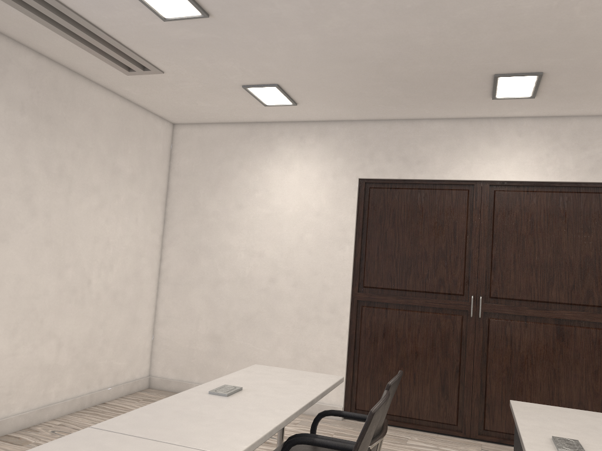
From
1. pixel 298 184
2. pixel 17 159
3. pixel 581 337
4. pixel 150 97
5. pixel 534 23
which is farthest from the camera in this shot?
pixel 298 184

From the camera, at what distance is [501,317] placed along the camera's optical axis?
469 cm

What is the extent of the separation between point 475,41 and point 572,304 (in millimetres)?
2535

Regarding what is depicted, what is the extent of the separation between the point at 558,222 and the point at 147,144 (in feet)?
13.3

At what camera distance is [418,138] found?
16.5 ft

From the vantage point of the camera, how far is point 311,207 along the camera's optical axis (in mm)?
5289

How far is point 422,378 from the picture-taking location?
15.9 ft

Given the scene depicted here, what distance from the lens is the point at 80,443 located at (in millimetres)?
1697

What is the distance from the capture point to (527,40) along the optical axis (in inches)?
128

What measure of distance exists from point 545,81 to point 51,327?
437cm

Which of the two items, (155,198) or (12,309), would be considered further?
(155,198)

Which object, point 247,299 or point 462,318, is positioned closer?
point 462,318

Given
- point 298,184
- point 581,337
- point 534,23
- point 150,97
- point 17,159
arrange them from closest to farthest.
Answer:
point 534,23 → point 17,159 → point 581,337 → point 150,97 → point 298,184

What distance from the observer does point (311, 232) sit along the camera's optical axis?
526 centimetres

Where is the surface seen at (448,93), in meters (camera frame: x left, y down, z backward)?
(-1.22, -1.09, -4.29)

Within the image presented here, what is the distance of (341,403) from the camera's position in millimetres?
4991

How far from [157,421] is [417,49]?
2.80 meters

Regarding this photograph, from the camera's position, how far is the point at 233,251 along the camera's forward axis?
18.1 feet

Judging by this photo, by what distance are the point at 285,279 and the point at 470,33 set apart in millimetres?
2963

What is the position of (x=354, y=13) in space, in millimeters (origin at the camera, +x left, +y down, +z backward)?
(-318, -1256, -3078)

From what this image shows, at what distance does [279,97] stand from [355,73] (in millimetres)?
908

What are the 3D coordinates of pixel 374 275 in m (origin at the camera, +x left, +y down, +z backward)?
(-0.72, 0.48, -5.07)

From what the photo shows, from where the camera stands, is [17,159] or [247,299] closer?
[17,159]
